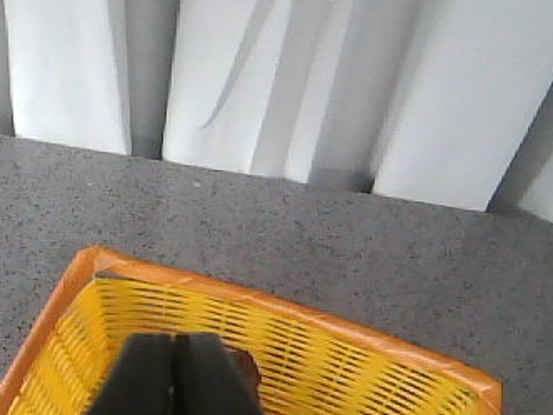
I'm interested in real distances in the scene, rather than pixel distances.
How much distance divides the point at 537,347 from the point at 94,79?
0.389 m

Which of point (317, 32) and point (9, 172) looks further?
point (9, 172)

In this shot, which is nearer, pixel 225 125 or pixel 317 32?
pixel 317 32

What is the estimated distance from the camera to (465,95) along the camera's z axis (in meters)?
0.618

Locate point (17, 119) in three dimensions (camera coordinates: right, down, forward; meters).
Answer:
(-0.220, -0.075, 0.677)

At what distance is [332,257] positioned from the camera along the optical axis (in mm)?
661

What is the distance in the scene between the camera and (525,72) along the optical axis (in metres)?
0.593

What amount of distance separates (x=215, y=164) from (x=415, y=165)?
16.3 cm

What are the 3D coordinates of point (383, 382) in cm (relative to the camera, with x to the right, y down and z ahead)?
(6.8, 11.2, 54.5)

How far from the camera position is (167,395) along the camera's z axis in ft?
0.307

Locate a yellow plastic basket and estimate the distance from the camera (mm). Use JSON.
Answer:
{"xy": [443, 399], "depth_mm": 541}

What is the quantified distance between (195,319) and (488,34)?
0.274 meters

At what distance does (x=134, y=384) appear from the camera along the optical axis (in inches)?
3.72

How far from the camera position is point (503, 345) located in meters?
0.638

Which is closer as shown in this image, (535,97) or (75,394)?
(75,394)

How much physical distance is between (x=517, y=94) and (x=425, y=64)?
0.220ft

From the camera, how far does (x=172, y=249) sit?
2.091 ft

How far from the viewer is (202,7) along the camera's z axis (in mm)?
569
